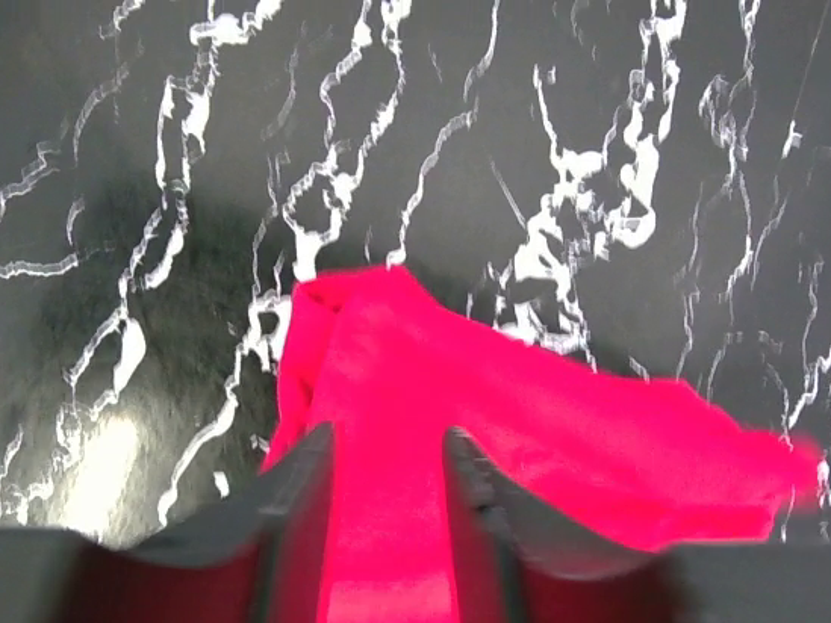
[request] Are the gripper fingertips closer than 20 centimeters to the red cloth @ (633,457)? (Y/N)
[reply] Y
